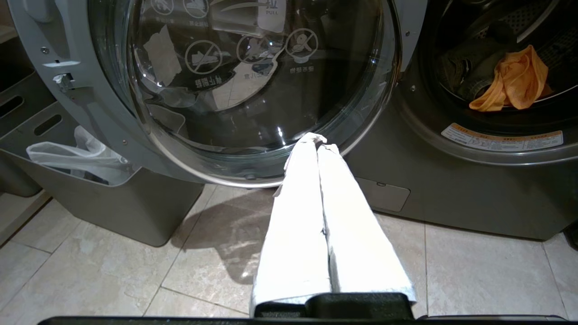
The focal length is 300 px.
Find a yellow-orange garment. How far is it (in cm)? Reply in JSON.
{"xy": [515, 81], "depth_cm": 67.1}
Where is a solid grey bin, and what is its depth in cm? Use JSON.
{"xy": [113, 203], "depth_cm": 68.8}
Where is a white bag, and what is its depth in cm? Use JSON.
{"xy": [77, 153], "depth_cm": 69.2}
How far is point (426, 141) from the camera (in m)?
0.689
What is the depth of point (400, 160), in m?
0.752
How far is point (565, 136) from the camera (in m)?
0.637
